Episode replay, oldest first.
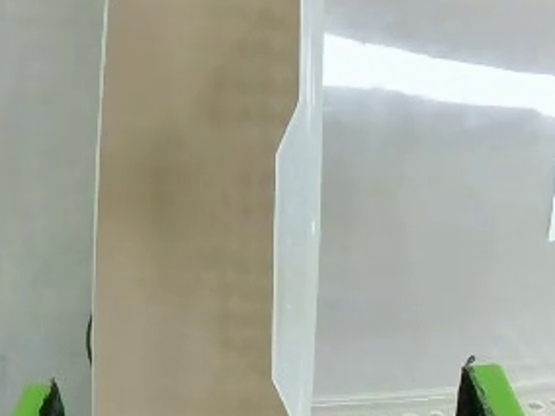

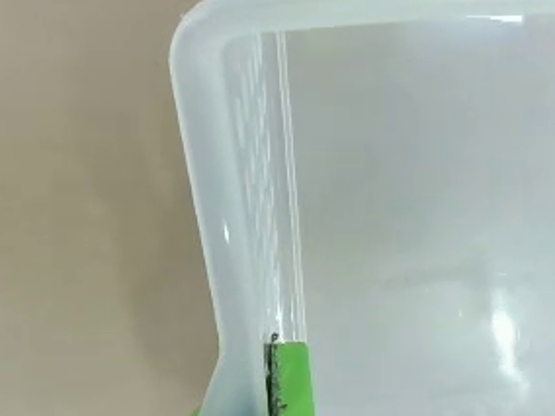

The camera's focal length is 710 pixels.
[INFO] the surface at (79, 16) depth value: 7.2 inches.
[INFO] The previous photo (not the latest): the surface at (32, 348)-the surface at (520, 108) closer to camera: The surface at (520, 108).
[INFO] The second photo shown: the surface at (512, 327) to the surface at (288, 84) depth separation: 1.3 inches.
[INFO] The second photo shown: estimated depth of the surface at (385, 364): 8.9 inches.
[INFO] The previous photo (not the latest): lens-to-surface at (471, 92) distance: 10.5 inches.
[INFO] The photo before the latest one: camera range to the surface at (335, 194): 10.8 inches.
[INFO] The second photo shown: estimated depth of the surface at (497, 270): 8.3 inches.
